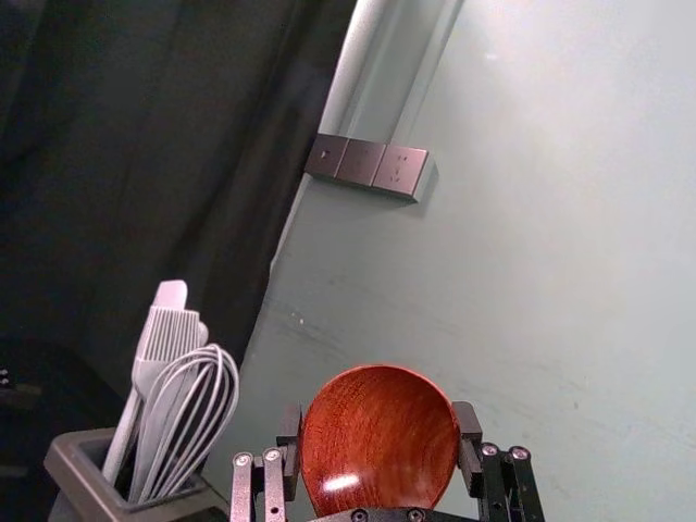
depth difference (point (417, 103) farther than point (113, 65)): 157 mm.
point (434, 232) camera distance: 759 mm.
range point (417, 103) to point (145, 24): 490 mm.
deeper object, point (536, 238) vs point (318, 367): Point (318, 367).
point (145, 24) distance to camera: 686 mm.
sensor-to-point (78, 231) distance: 716 mm.
